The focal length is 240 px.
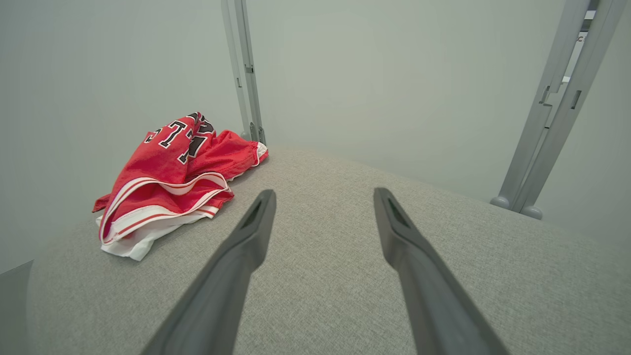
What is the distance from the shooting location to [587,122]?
43.6 centimetres

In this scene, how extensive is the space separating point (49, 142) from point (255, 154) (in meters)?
0.602

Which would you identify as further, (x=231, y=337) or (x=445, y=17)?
(x=445, y=17)

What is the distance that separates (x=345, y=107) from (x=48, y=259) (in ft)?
2.473

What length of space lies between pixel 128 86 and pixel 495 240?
945mm

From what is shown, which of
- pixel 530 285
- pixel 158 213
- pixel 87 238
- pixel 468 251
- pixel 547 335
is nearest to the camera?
pixel 547 335

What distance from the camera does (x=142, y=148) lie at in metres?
0.336

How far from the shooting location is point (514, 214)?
32.9 cm

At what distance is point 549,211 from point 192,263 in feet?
2.352

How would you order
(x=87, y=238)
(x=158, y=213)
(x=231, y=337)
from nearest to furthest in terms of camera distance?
(x=231, y=337)
(x=158, y=213)
(x=87, y=238)

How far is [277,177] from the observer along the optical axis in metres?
0.425

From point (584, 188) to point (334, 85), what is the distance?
0.669 metres

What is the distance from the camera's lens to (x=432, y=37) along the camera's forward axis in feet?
1.846

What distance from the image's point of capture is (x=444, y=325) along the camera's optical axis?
5.7cm

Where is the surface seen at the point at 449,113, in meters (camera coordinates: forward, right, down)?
(0.597, 0.334, -0.158)

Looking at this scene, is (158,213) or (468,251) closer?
(468,251)

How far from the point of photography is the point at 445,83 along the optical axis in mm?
578

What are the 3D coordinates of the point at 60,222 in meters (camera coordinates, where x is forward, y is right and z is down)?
(0.664, -0.726, 0.130)

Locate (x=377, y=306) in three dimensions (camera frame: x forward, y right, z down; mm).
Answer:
(209, 54, 113)

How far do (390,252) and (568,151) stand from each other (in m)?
0.627

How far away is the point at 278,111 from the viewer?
1.037 m

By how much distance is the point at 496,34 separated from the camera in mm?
482

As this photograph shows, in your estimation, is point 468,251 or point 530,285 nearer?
point 530,285
